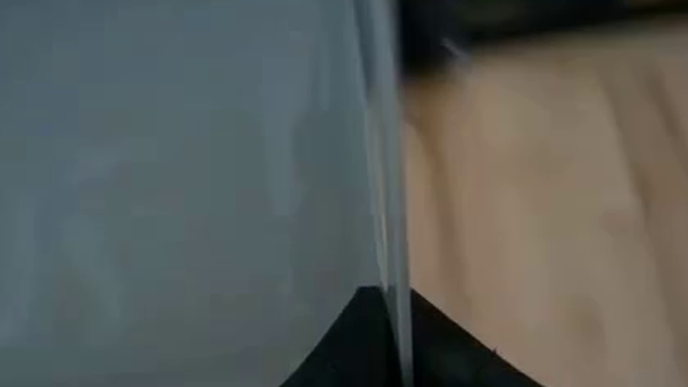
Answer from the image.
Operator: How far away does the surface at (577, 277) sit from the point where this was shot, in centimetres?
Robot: 35.3 centimetres
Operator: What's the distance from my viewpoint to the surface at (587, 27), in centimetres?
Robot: 44.7 centimetres
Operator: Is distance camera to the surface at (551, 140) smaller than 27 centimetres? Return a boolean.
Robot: false
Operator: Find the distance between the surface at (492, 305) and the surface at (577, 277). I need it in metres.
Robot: 0.060 metres
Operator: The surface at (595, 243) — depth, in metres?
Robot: 0.362 metres
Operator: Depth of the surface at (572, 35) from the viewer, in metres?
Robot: 0.447 metres
